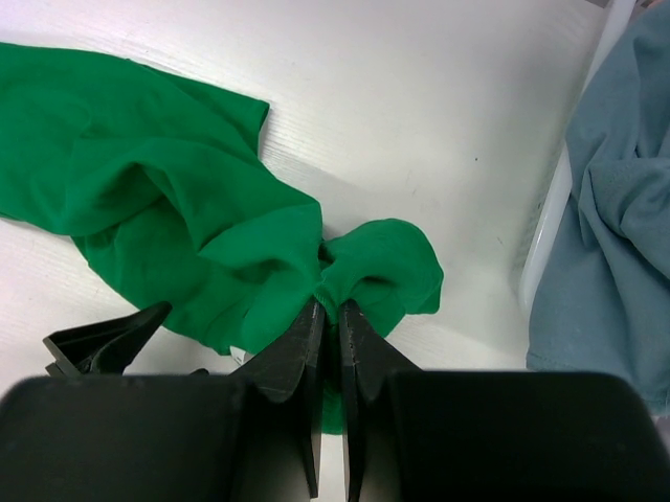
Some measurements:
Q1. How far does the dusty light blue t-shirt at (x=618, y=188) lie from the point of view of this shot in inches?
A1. 9.2

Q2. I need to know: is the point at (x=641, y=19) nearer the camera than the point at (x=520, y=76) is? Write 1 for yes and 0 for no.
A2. 1

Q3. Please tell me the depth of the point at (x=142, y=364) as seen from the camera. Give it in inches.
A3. 14.0

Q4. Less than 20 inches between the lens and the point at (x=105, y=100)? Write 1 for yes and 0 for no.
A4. 1

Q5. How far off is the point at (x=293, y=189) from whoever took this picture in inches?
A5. 12.8

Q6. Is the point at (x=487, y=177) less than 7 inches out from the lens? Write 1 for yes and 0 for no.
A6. 0

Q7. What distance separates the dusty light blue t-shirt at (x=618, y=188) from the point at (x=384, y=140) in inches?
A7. 7.5

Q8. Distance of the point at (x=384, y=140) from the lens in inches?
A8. 14.6

